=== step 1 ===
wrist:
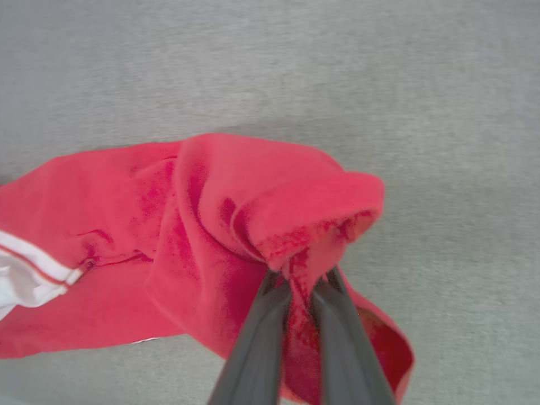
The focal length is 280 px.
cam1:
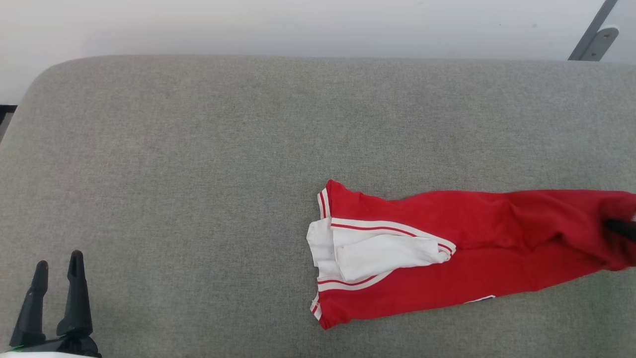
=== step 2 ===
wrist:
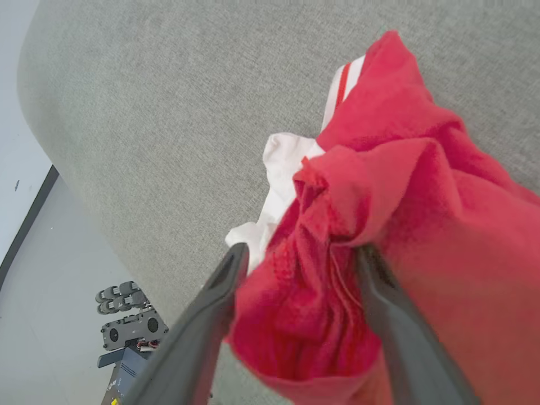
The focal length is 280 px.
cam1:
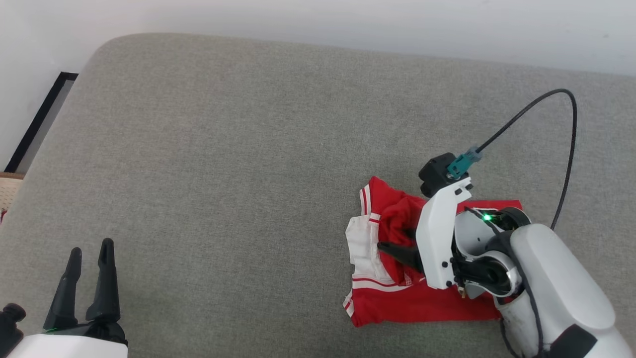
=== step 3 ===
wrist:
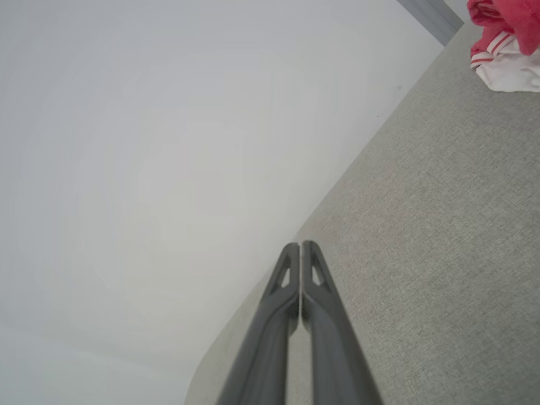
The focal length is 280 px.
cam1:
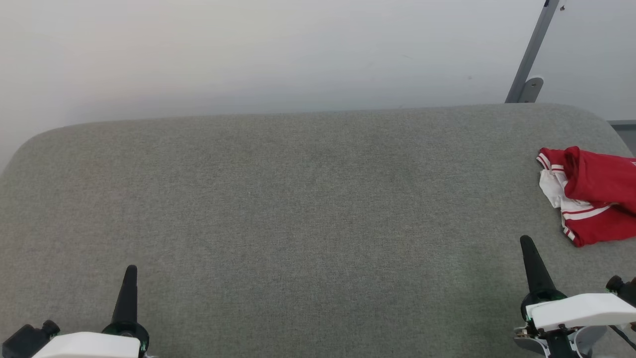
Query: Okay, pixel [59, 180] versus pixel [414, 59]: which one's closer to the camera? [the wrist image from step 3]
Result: pixel [414, 59]
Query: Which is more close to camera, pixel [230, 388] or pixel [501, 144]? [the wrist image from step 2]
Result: pixel [501, 144]
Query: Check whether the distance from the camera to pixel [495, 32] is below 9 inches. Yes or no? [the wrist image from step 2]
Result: yes
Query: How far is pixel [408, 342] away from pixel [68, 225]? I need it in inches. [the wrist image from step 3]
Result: 29.9 inches
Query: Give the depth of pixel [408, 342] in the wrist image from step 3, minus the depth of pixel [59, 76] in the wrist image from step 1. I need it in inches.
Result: -1.9 inches
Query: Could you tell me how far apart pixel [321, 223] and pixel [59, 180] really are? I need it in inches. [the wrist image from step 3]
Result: 22.6 inches
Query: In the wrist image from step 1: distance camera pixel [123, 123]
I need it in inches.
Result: 8.4 inches
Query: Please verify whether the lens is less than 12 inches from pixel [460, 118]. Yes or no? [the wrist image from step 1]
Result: yes
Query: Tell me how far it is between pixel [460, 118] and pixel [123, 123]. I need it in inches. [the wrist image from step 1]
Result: 9.0 inches
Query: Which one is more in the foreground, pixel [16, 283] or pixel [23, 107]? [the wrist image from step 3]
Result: pixel [23, 107]
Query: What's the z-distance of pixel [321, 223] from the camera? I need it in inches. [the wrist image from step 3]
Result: 16.0 inches
